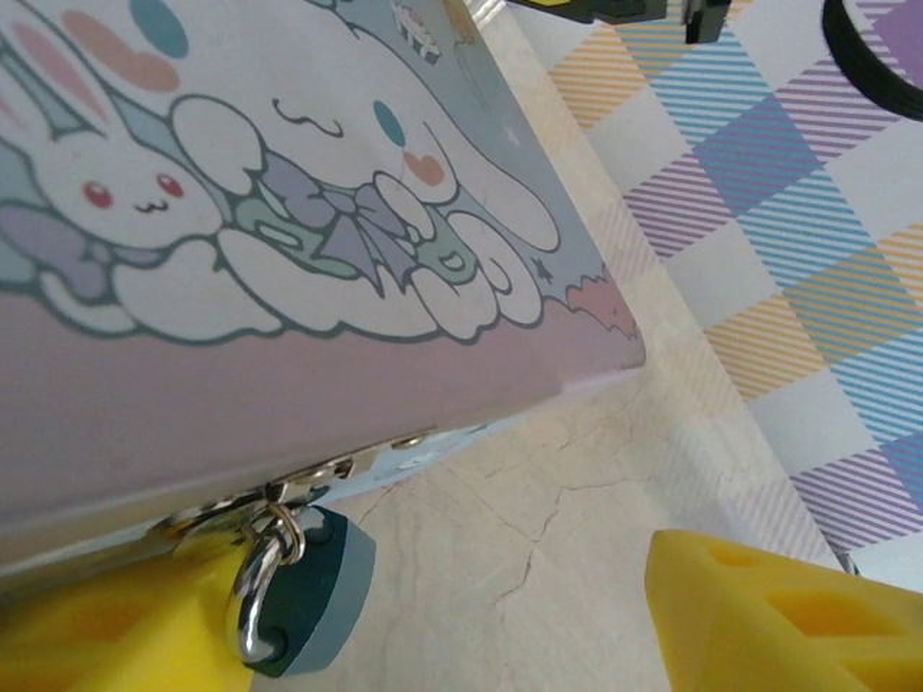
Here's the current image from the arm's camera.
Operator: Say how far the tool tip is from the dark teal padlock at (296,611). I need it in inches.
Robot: 1.0
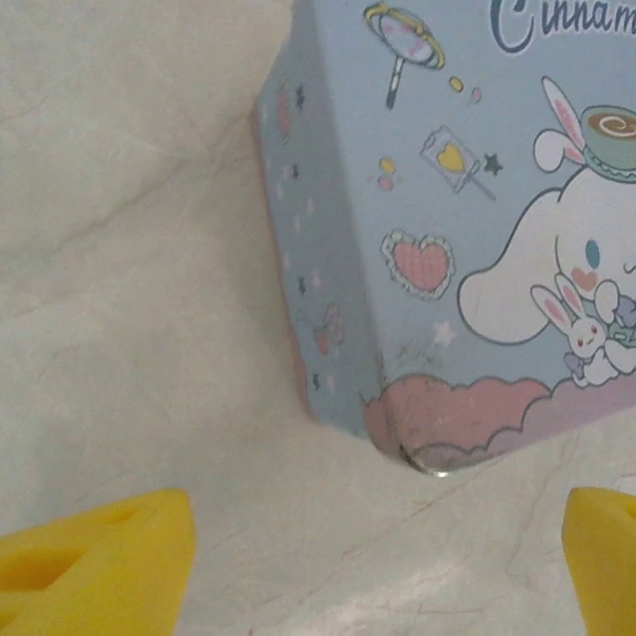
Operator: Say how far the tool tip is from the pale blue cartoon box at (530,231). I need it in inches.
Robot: 3.3
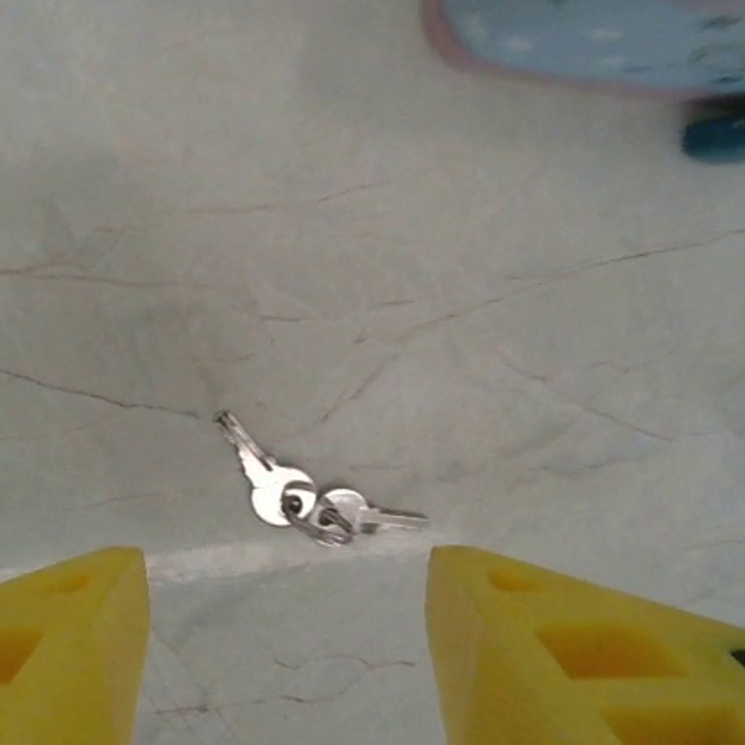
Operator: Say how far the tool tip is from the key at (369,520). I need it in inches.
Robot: 2.9
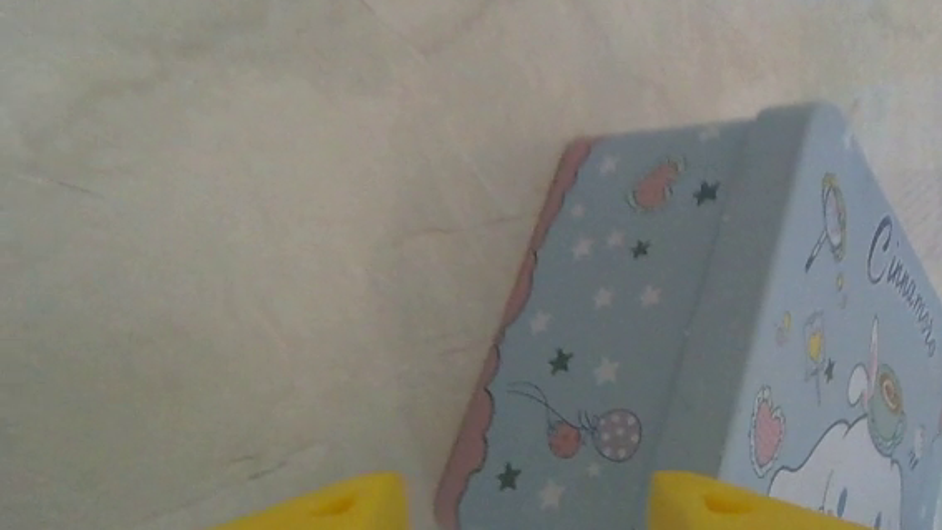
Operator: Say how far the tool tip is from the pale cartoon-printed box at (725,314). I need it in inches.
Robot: 2.6
